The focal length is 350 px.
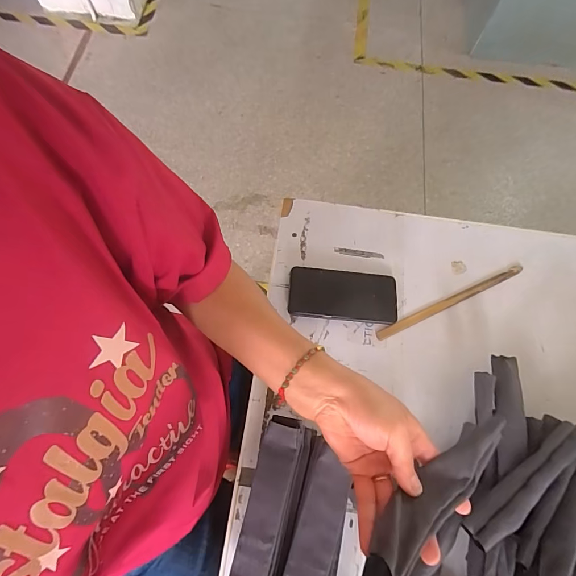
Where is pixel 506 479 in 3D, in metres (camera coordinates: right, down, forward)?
(0.248, 0.217, 0.399)

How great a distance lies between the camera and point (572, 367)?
0.525 meters

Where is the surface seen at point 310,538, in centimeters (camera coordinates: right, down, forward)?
(2.5, 28.3, 39.8)

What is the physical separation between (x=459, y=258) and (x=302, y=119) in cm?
140.6

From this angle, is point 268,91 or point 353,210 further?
point 268,91

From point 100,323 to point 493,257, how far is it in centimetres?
58.1

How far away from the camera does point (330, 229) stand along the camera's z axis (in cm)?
59.4

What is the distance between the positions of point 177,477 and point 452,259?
0.504 metres

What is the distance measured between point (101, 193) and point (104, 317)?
8.3 cm

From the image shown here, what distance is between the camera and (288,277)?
1.844 feet

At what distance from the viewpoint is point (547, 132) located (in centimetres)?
174.7

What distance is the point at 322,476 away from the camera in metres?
0.412

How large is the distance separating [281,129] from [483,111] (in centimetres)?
102.2

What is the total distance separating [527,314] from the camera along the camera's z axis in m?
0.548

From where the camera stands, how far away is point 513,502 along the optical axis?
0.383 m

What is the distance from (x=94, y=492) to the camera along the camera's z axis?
254 mm

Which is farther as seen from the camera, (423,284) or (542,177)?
(542,177)

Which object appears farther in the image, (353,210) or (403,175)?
(403,175)

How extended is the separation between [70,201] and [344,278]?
1.316 ft

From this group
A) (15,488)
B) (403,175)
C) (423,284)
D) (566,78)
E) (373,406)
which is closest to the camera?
(15,488)

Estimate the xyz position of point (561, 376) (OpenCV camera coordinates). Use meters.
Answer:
(0.403, 0.131, 0.520)

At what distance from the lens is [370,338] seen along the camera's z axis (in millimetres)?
526

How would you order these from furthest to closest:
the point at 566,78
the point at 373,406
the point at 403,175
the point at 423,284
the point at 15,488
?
1. the point at 566,78
2. the point at 403,175
3. the point at 423,284
4. the point at 373,406
5. the point at 15,488
